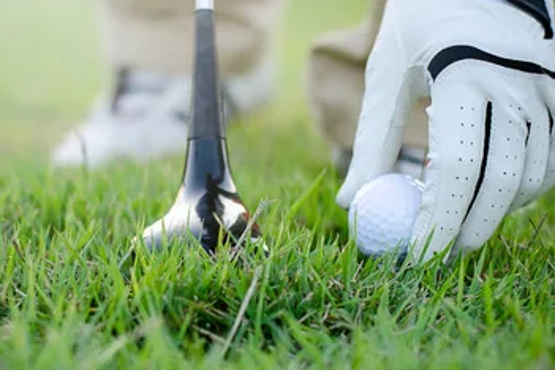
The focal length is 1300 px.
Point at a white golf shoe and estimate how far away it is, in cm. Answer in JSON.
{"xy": [151, 117], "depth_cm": 107.9}
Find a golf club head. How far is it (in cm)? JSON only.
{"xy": [204, 203], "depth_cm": 66.5}
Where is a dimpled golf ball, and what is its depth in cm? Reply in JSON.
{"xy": [385, 214], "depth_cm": 67.7}
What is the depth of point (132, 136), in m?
1.055
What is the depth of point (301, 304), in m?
0.606
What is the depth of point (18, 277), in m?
0.632
